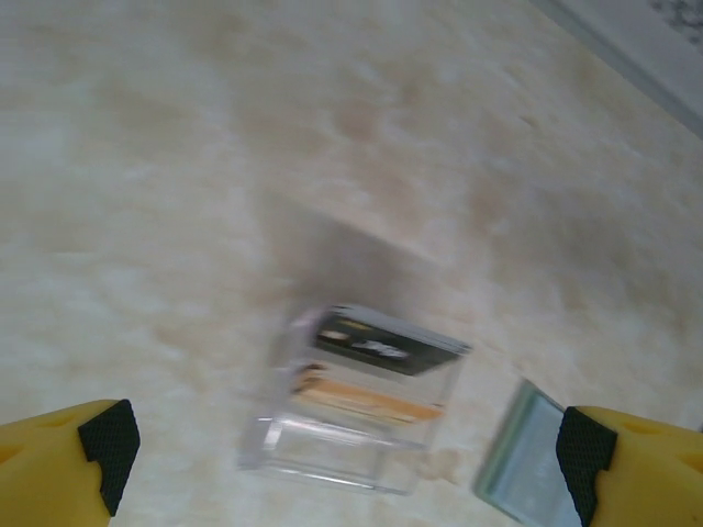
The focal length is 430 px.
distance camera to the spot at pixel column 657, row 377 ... 17.4 inches
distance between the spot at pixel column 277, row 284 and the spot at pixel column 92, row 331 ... 4.6 inches
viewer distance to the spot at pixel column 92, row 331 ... 10.1 inches
